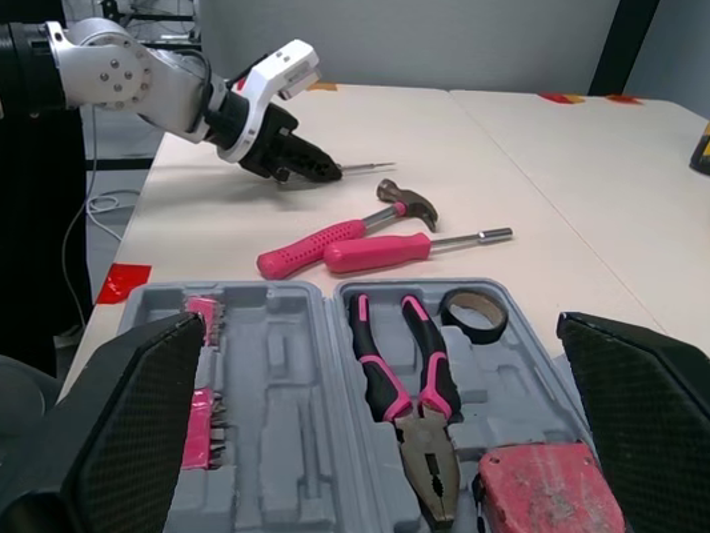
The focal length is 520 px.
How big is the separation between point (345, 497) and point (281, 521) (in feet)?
0.10

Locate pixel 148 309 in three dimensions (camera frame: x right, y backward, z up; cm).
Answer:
(-13.1, -32.3, -2.7)

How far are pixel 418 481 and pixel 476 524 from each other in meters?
0.03

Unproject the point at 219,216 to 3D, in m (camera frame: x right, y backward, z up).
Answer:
(-0.115, -0.434, 0.043)

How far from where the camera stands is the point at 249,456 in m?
0.24

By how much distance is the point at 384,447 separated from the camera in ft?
0.81

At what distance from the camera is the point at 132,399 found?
0.07 meters

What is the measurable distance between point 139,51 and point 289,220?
0.17 meters

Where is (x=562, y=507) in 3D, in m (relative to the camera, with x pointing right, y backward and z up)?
(0.092, -0.226, -0.106)

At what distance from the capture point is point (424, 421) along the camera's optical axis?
26.0cm

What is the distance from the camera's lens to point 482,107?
740 mm

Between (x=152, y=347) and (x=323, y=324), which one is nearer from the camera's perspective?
(x=152, y=347)

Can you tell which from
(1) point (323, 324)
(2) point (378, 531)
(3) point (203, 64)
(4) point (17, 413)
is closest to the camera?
(2) point (378, 531)

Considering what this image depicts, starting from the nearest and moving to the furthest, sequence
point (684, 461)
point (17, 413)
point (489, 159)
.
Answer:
1. point (684, 461)
2. point (17, 413)
3. point (489, 159)

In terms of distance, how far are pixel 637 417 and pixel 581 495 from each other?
18.4 cm

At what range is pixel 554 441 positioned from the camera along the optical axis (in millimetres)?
263

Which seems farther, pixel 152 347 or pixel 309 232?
pixel 309 232

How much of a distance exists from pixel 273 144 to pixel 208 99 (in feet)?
0.22

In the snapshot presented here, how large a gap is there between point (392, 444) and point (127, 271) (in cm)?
23.2

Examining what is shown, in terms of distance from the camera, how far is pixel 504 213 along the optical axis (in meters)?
0.48

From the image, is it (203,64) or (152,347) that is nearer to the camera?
(152,347)

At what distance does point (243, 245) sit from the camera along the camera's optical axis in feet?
1.32

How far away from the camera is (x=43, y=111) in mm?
354
